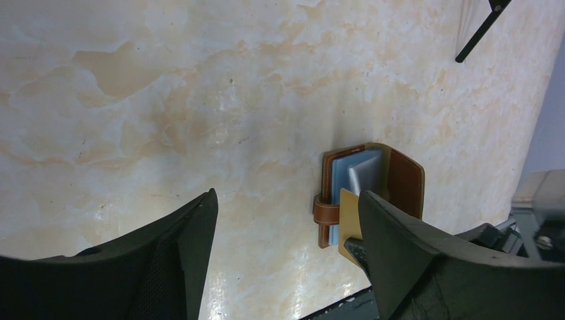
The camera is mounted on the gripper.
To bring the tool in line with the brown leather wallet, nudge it right.
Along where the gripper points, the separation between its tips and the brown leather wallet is 3in.
